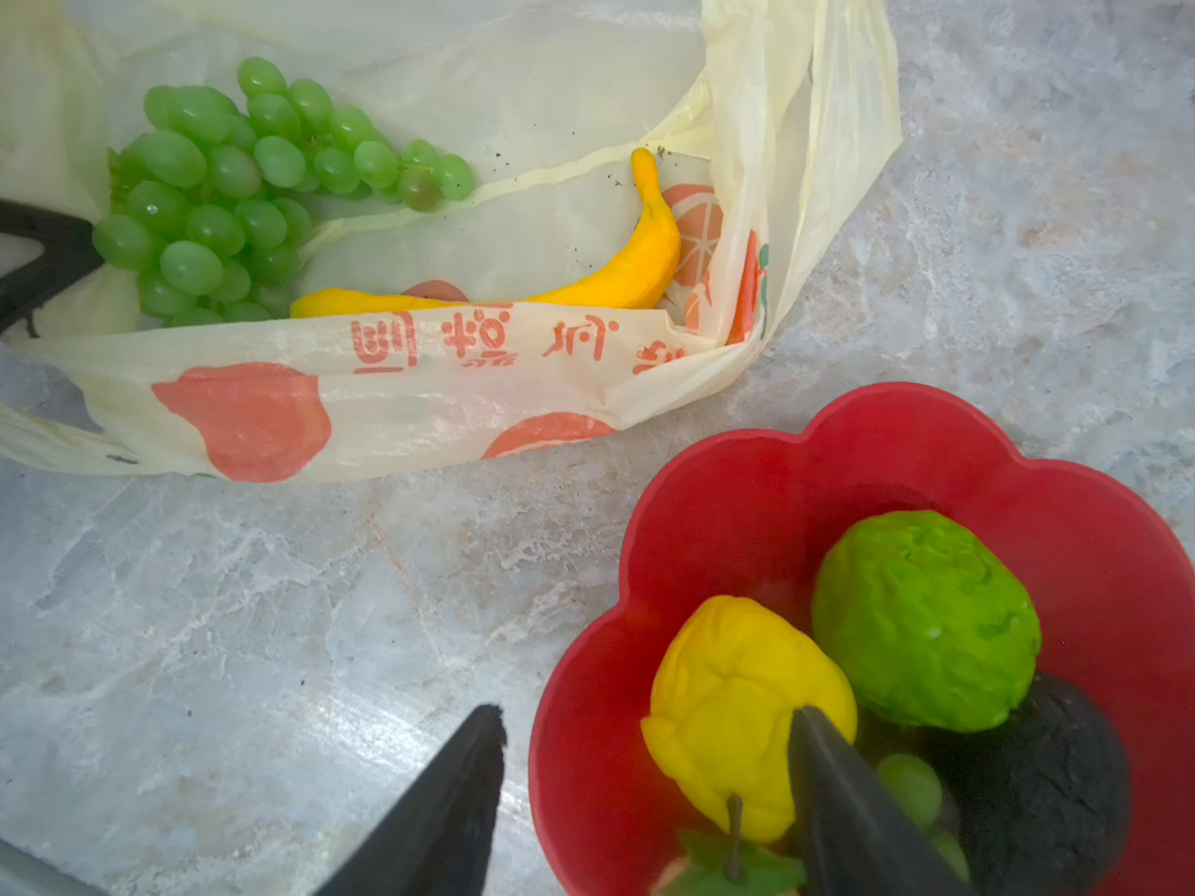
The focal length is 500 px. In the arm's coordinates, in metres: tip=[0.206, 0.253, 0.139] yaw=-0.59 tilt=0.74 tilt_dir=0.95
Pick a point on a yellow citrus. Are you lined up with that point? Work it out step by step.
Yellow citrus: pixel (736, 698)
Where the gripper would land if lowered straight down: (651, 668)
Error right in the image ≈ 0.026 m
Error up in the image ≈ -0.004 m
Image right, in the arm's axes = (cos(yaw), sin(yaw)) = (cos(-0.59), sin(-0.59)) = (0.831, -0.556)
Image up, in the arm's axes = (-sin(yaw), cos(yaw)) = (0.556, 0.831)
Move = error right * image right + error up * image up = 0.026 * (0.831, -0.556) + (-0.004) * (0.556, 0.831) = (0.019, -0.018) m
Target = tip + move = (0.206, 0.253) + (0.019, -0.018) = (0.225, 0.235) m
Length of the move = sqrt(0.019^2 + (-0.018)^2) = 0.026 m
Lined up (within 0.02 m)? 0.026 >= 0.02, so no
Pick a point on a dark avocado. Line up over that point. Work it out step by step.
Dark avocado: pixel (1053, 776)
Where the gripper would land if lowered straight down: (651, 668)
Error right in the image ≈ 0.134 m
Error up in the image ≈ -0.028 m
Image right, in the arm's axes = (cos(yaw), sin(yaw)) = (cos(-0.59), sin(-0.59)) = (0.831, -0.556)
Image up, in the arm's axes = (-sin(yaw), cos(yaw)) = (0.556, 0.831)
Move = error right * image right + error up * image up = 0.134 * (0.831, -0.556) + (-0.028) * (0.556, 0.831) = (0.096, -0.098) m
Target = tip + move = (0.206, 0.253) + (0.096, -0.098) = (0.302, 0.155) m
Length of the move = sqrt(0.096^2 + (-0.098)^2) = 0.137 m
Lined up before moving (within 0.02 m)? 0.137 >= 0.02, so no
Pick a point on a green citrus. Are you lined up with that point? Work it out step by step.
Green citrus: pixel (926, 621)
Where the gripper would land if lowered straight down: (651, 668)
Error right in the image ≈ 0.087 m
Error up in the image ≈ 0.017 m
Image right, in the arm's axes = (cos(yaw), sin(yaw)) = (cos(-0.59), sin(-0.59)) = (0.831, -0.556)
Image up, in the arm's axes = (-sin(yaw), cos(yaw)) = (0.556, 0.831)
Move = error right * image right + error up * image up = 0.087 * (0.831, -0.556) + 0.017 * (0.556, 0.831) = (0.082, -0.034) m
Target = tip + move = (0.206, 0.253) + (0.082, -0.034) = (0.288, 0.219) m
Length of the move = sqrt(0.082^2 + (-0.034)^2) = 0.089 m
Lined up (within 0.02 m)? 0.089 >= 0.02, so no
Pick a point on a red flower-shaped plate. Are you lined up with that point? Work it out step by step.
Red flower-shaped plate: pixel (1131, 543)
Where the gripper would land if lowered straight down: (651, 668)
Error right in the image ≈ 0.182 m
Error up in the image ≈ 0.044 m
Image right, in the arm's axes = (cos(yaw), sin(yaw)) = (cos(-0.59), sin(-0.59)) = (0.831, -0.556)
Image up, in the arm's axes = (-sin(yaw), cos(yaw)) = (0.556, 0.831)
Move = error right * image right + error up * image up = 0.182 * (0.831, -0.556) + 0.044 * (0.556, 0.831) = (0.176, -0.065) m
Target = tip + move = (0.206, 0.253) + (0.176, -0.065) = (0.382, 0.188) m
Length of the move = sqrt(0.176^2 + (-0.065)^2) = 0.188 m
Lined up (within 0.02 m)? 0.188 >= 0.02, so no
